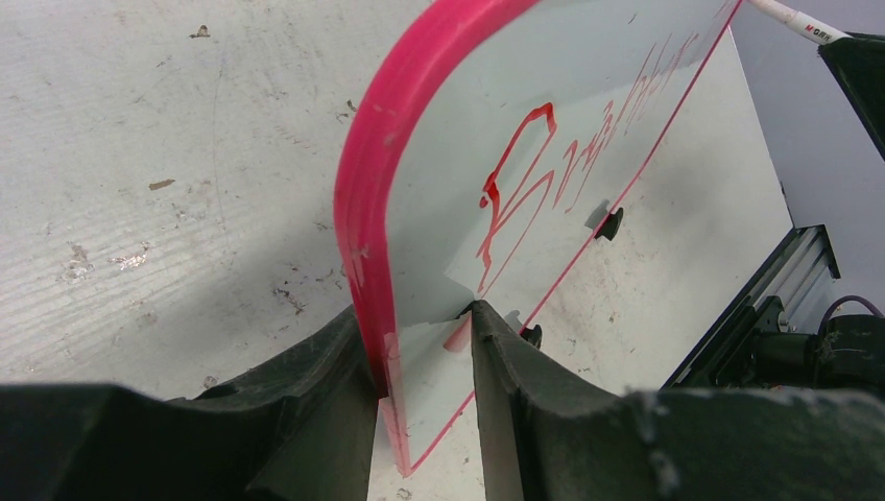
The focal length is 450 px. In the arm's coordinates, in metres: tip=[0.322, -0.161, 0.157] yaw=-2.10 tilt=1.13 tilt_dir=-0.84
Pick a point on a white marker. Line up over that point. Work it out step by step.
White marker: pixel (815, 30)
Spot straight below the gripper: (424, 307)
Error right in the image ≈ 0.245 m
Error up in the image ≈ 0.170 m
Image right, in the arm's axes = (cos(yaw), sin(yaw)) = (cos(-2.10), sin(-2.10)) = (-0.505, -0.863)
Image up, in the arm's axes = (-sin(yaw), cos(yaw)) = (0.863, -0.505)
Move = error right × image right + error up × image up = 0.245 × (-0.505, -0.863) + 0.170 × (0.863, -0.505) = (0.023, -0.297) m
Goal = tip + move = (0.322, -0.161) + (0.023, -0.297) = (0.345, -0.458) m
Distance to move = √(0.023² + (-0.297)²) = 0.298 m
Lined up to begin with (within 0.02 m)? 0.298 ≥ 0.02, so no
